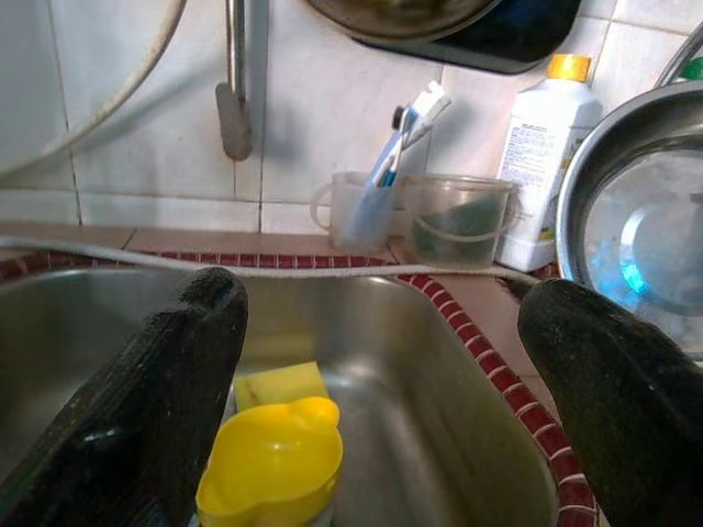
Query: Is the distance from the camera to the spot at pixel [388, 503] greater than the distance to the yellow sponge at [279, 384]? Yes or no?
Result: no
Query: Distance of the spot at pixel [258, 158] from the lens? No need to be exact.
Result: 49 cm
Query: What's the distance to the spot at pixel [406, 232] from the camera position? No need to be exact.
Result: 47 cm
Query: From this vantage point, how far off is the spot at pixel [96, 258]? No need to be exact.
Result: 42 cm
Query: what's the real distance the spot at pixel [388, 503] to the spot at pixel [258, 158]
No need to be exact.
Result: 37 cm
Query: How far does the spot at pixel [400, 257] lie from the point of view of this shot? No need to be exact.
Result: 48 cm
